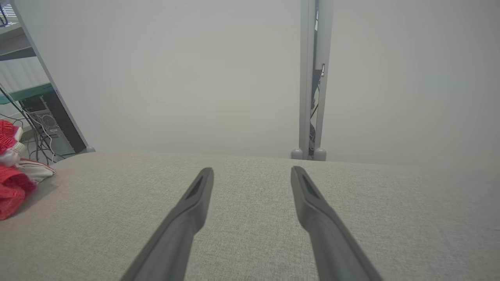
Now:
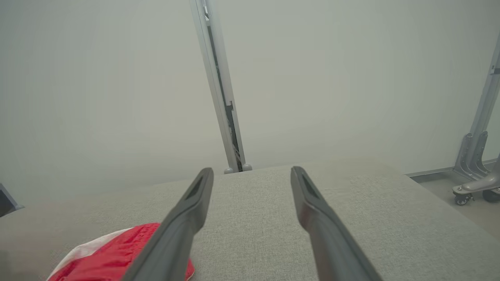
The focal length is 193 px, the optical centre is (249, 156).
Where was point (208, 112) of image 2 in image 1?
[290, 75]
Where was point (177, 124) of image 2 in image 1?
[250, 86]
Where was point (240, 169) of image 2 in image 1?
[310, 153]
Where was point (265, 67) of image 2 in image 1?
[386, 18]
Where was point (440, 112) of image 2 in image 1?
out of view
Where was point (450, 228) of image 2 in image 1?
out of view
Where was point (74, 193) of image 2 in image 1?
[137, 145]
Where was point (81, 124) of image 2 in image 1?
[149, 73]
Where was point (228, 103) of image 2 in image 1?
[318, 66]
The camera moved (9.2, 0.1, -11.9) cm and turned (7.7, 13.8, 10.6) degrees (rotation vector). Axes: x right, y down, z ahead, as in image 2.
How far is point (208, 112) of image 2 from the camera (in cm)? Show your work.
Match in image 1: (290, 75)
Lens distortion: small
With the camera's turn undone = (290, 75) rotated by (-7.7, -13.8, -10.6) degrees = (230, 103)
Disparity in x = 230 - 208 = 22 px
Pixels from centre = 230 - 249 = -19 px
Depth = (focal length × move right - pixels from centre × move ahead) / disparity = (193 × 9.2 - (-19) × (-11.9)) / 22 = (1775.6 - 226.1) / 22 = 1549.5 / 22 = 70.4 cm
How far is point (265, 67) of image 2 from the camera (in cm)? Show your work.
Match in image 1: (386, 18)
Lens distortion: too large to triangulate
Depth by eye ≈ 64.8 cm
